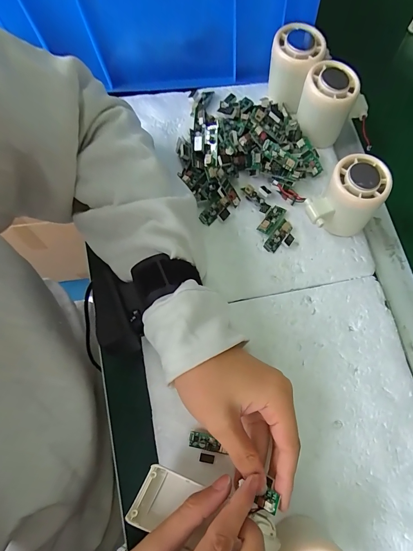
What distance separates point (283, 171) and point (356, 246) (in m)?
0.11

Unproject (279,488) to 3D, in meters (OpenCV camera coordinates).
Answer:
(0.052, 0.153, 0.171)

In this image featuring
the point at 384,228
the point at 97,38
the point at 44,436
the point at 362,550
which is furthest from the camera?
the point at 97,38

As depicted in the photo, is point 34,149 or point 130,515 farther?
point 34,149

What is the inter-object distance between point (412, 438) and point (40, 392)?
34.8cm

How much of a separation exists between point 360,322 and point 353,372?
5.1cm

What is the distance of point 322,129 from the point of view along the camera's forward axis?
1.127ft

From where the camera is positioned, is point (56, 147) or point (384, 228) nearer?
point (56, 147)

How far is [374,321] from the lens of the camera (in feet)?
0.87

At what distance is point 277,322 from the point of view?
0.898 feet

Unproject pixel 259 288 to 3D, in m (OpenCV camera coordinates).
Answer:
(0.057, 0.019, 0.291)

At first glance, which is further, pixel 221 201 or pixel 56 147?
pixel 221 201

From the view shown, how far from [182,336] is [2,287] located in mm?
129

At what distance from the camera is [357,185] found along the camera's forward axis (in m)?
0.27

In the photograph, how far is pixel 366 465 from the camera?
0.684 ft

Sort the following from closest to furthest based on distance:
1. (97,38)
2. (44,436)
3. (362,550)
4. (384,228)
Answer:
(362,550)
(44,436)
(384,228)
(97,38)

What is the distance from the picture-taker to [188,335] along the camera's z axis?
20.6cm

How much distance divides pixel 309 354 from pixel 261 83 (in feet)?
1.10

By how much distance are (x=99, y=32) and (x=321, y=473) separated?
0.49 metres

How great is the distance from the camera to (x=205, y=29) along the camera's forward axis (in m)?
0.38

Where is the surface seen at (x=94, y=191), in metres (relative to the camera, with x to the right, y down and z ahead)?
(-0.087, -0.061, 0.274)

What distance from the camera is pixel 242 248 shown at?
31.0 cm

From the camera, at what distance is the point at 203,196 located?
0.32m
